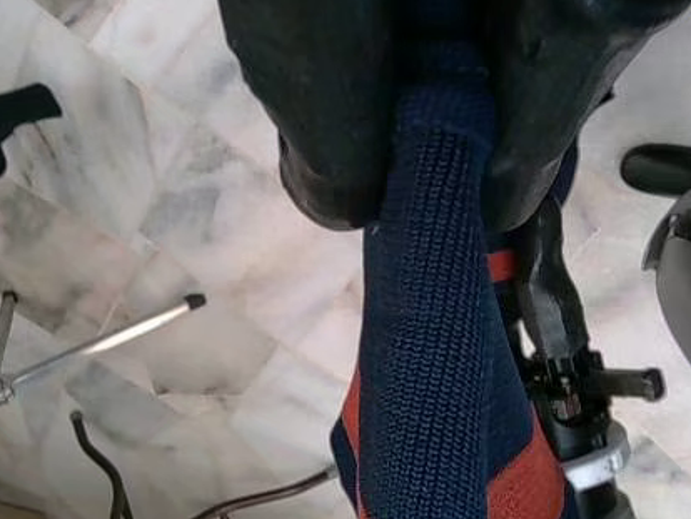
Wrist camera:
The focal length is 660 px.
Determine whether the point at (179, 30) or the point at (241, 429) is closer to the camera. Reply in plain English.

The point at (179, 30).

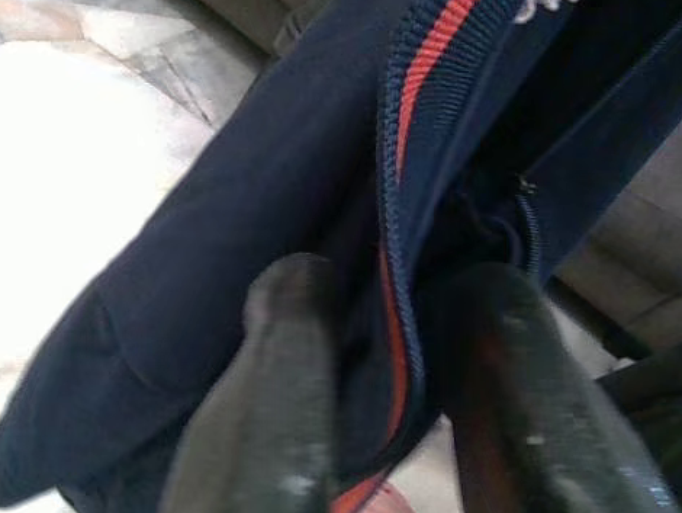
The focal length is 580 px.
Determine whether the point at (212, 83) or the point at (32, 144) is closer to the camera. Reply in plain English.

The point at (32, 144).

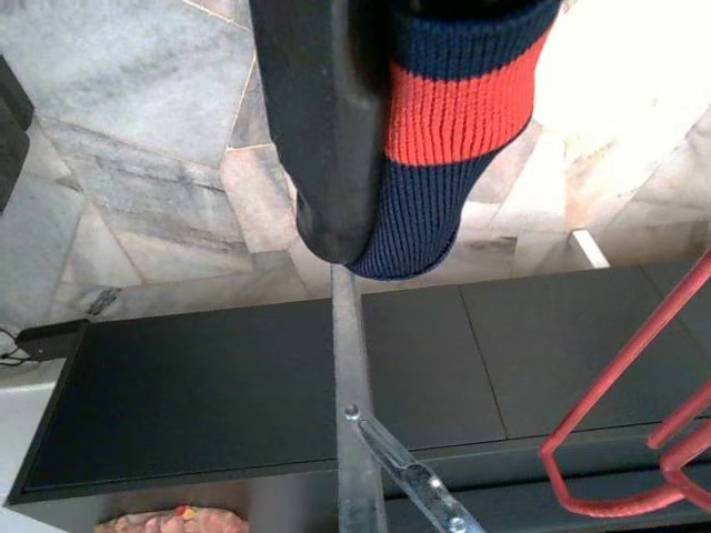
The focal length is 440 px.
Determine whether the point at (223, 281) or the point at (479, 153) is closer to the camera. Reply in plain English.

The point at (479, 153).

